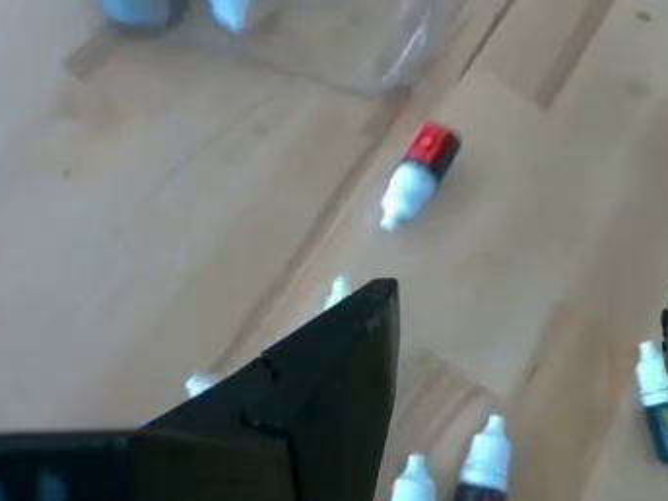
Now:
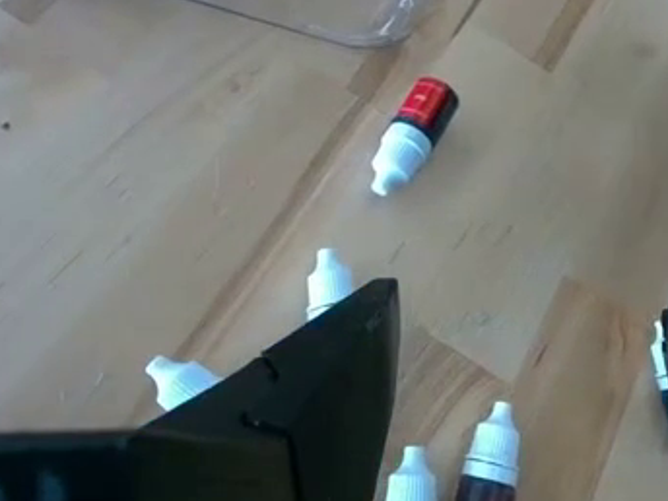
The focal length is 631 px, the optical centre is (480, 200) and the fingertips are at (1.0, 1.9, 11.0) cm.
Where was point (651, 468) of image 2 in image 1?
[635, 479]
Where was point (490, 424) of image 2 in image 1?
[485, 435]
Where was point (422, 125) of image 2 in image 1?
[427, 165]
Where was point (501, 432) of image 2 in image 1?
[495, 442]
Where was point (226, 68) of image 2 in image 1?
[255, 115]
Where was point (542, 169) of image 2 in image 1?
[538, 203]
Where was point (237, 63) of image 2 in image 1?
[265, 110]
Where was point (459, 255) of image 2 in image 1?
[458, 284]
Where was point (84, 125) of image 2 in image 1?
[132, 167]
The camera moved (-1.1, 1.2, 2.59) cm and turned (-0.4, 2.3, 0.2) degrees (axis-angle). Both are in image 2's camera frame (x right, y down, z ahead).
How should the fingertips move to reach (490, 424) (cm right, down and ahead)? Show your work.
Same point in image 1: (485, 435)
Lens distortion: small
With the camera's turn undone = (485, 435) rotated by (0.4, -2.3, -0.2) degrees = (460, 430)
Shift in x = 460 − 490 = -30 px
Pixels from centre = 460 − 480 = -20 px
Depth = (focal length × move right − pixels from centre × move ahead) / shift = (631 × (-1.1) − (-20) × 2.59) / (-30) = (-694.1 − (-51.8)) / (-30) = -642.3 / (-30) = 21.4 cm
Right of the camera = (x − centre x) × depth / focal length = (490 − 480) × 21.4 / 631 = 0.3 cm
Down from the camera = (y − centre y) × depth / focal length = (424 − 200) × 21.4 / 631 = 7.6 cm
Offset = (right, down, depth) − fingertips = (0.3, 7.6, 21.4) − (1.0, 1.9, 11.0) = (-0.7, 5.7, 10.4) cm
Is that point where the fingertips would close? no
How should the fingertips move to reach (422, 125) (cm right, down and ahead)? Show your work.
Same point in image 1: (427, 165)
Lens distortion: small
With the camera's turn undone = (427, 165) rotated by (0.4, -2.3, -0.2) degrees = (401, 161)
Shift in y = 161 − 125 = 36 px
Pixels from centre = 161 − 200 = -39 px
Depth = (focal length × move down − pixels from centre × move ahead) / shift = (631 × 1.2 − (-39) × 2.59) / 36 = (757.2 − (-101.01)) / 36 = 858.21 / 36 = 23.8 cm
Right of the camera = (x − centre x) × depth / focal length = (422 − 480) × 23.8 / 631 = -2.2 cm
Down from the camera = (y − centre y) × depth / focal length = (125 − 200) × 23.8 / 631 = -2.8 cm
Offset = (right, down, depth) − fingertips = (-2.2, -2.8, 23.8) − (1.0, 1.9, 11.0) = (-3.2, -4.7, 12.8) cm
Is that point where the fingertips would close? no
